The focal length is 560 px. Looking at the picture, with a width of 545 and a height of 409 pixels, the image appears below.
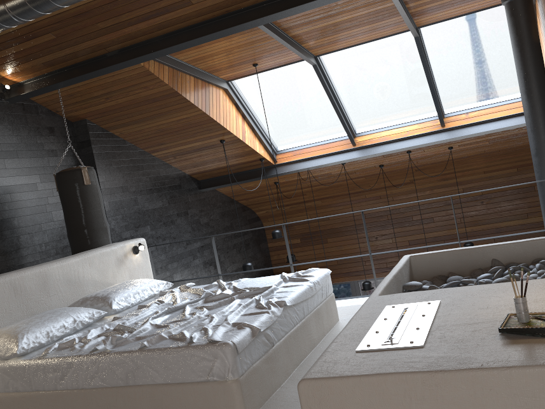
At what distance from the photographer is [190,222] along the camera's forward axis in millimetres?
8957

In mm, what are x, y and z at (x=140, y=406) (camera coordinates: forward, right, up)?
(3105, -717, -1100)

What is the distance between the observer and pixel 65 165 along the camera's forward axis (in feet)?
22.9

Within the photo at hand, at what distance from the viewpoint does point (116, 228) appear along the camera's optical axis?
731 cm

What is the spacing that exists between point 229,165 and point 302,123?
1.32m

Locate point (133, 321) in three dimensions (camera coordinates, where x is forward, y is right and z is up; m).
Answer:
(3.90, -0.95, -0.80)

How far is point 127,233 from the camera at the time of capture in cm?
750

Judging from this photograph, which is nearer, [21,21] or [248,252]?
[21,21]

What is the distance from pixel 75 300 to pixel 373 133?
513 cm

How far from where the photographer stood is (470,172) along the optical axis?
375 inches

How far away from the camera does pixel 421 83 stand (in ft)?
24.8

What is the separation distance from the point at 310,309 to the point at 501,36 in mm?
4716

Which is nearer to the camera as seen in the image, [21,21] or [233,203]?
[21,21]

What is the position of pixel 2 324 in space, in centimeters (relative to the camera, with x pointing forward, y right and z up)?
(399, -188, -83)

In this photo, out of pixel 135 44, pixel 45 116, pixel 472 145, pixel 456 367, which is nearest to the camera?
pixel 456 367

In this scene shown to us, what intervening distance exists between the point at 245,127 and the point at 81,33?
3.08 m

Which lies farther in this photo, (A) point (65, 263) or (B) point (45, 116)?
(B) point (45, 116)

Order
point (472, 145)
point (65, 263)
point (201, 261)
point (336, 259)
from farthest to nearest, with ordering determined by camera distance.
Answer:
point (201, 261)
point (472, 145)
point (336, 259)
point (65, 263)

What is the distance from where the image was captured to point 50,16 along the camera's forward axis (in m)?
5.18

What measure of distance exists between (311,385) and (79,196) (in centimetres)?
437

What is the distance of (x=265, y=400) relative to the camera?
3.09 m

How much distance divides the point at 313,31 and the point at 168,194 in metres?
3.48

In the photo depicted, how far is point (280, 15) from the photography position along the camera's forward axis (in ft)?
16.4
